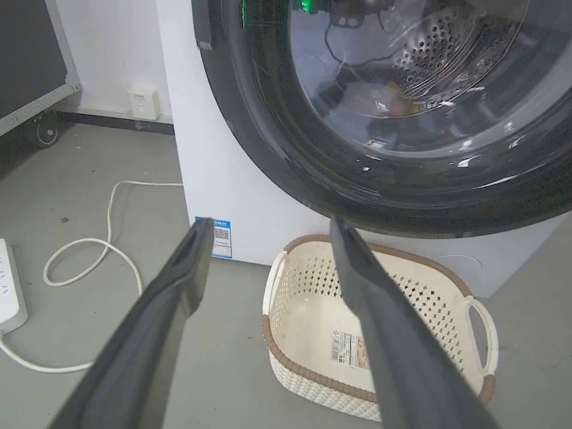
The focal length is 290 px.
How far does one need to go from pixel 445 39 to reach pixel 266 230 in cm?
37.9

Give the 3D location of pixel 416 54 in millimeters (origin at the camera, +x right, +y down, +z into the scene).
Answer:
(162, -197, 361)

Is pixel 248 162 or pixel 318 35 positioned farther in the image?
pixel 248 162

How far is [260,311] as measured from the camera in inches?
21.74

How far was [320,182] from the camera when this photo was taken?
0.403 meters

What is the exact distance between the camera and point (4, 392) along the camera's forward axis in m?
0.406

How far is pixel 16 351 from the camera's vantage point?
45.6 centimetres

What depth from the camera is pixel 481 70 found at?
358 mm

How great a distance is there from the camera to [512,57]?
1.122 feet

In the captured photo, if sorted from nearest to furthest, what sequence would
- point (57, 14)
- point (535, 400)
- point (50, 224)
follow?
point (535, 400)
point (50, 224)
point (57, 14)

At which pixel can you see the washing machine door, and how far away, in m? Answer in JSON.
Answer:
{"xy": [432, 199], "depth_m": 0.389}

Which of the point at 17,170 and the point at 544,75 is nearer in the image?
the point at 544,75

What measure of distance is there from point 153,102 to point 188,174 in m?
0.656

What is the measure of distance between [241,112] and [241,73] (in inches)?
1.76

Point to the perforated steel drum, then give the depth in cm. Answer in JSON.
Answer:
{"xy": [450, 53], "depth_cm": 35.6}

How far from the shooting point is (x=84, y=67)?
95.6 centimetres

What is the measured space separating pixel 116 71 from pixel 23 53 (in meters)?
0.251

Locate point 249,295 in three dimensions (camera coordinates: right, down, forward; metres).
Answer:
(-0.072, 0.164, 0.576)

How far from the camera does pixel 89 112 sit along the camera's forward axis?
1040 millimetres
